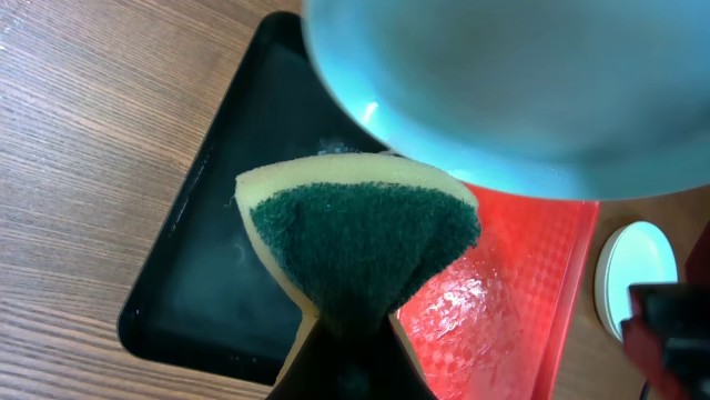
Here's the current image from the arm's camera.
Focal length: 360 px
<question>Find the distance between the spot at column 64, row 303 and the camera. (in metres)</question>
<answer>0.245 m</answer>
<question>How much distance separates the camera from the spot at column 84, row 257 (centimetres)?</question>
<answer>25.0 cm</answer>
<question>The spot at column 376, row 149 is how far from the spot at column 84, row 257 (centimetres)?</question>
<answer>24.8 cm</answer>
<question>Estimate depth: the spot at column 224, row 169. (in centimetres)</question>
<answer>28.8 cm</answer>
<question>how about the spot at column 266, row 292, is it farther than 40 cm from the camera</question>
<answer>no</answer>
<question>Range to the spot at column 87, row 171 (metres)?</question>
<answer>0.251 m</answer>
